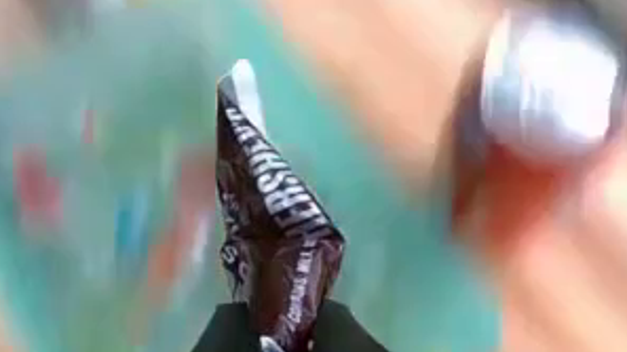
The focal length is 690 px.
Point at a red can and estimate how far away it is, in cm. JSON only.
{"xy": [541, 112], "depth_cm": 25.6}
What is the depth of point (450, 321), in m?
0.35
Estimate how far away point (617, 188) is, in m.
0.37
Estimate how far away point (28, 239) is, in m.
0.39
